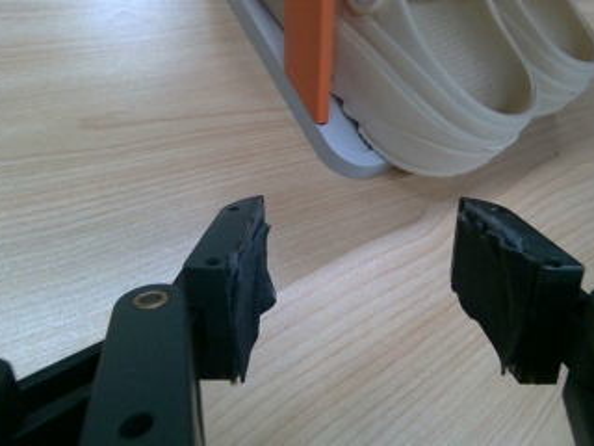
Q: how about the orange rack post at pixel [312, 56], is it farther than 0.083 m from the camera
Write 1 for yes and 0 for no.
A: 1
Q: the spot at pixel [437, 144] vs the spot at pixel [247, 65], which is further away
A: The spot at pixel [247, 65].
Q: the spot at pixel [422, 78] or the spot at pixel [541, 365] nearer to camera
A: The spot at pixel [541, 365].
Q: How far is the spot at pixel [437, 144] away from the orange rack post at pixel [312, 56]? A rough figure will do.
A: 0.07 m.
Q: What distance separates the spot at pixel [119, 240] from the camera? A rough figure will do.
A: 0.16 m.
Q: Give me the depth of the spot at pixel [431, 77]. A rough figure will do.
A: 0.18 m.
